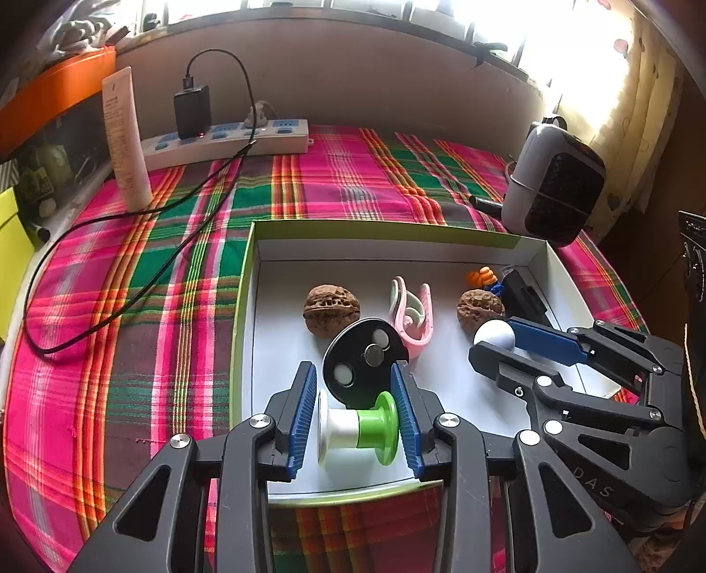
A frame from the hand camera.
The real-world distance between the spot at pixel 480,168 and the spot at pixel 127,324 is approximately 19 in.
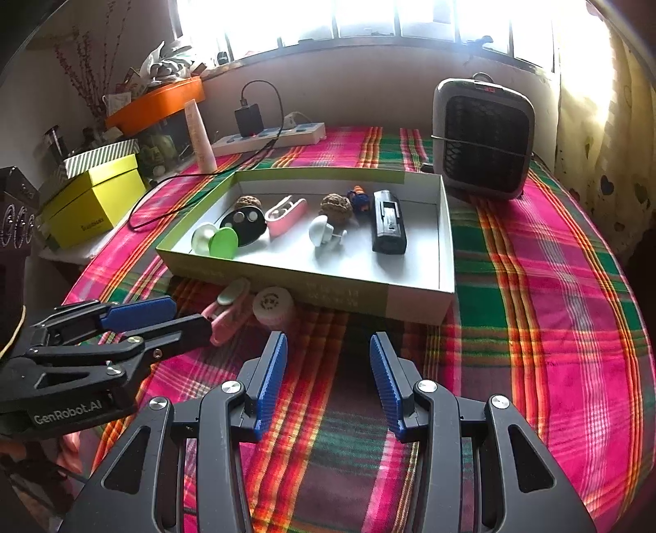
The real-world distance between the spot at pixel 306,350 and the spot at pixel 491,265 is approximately 6 in.
